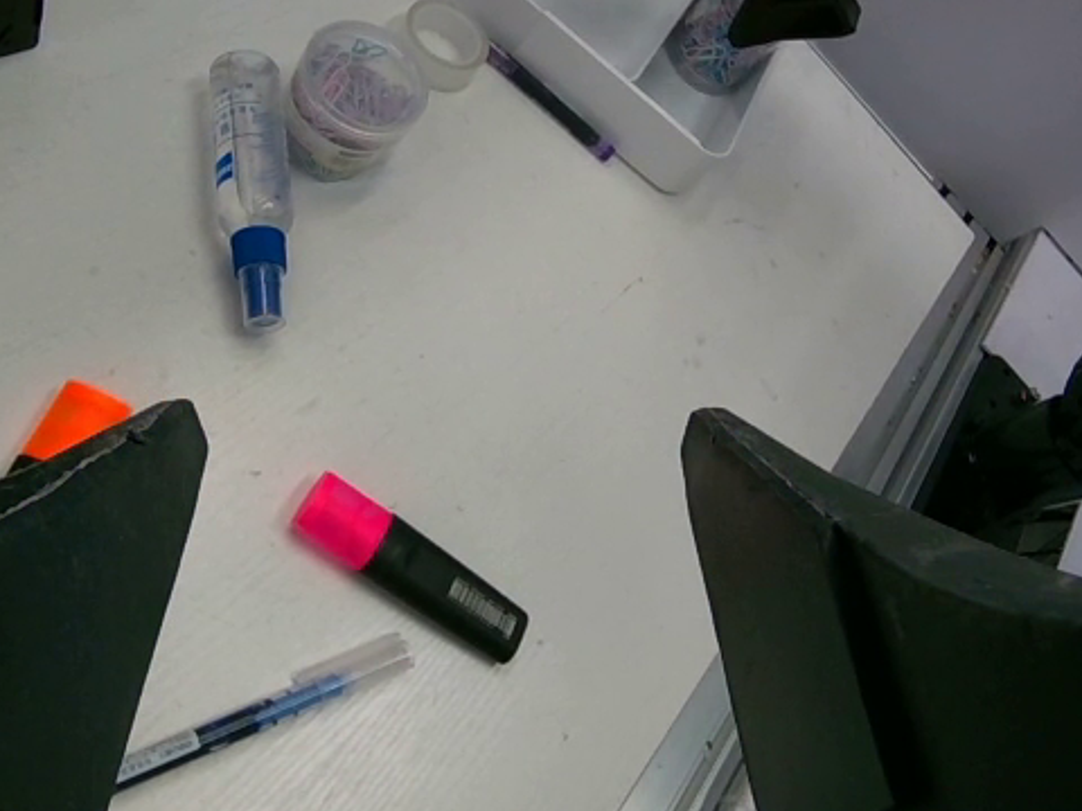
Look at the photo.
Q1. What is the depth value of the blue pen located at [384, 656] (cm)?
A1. 33.9 cm.

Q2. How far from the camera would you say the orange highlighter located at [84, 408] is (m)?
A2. Looks like 0.313 m.

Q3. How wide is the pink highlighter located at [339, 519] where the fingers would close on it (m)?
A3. Somewhere near 0.024 m.

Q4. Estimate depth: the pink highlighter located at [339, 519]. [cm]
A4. Roughly 33.9 cm from the viewpoint.

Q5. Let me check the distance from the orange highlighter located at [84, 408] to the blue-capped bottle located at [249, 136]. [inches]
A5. Looks like 5.3 in.

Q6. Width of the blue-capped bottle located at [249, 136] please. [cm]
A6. 3.0 cm wide.

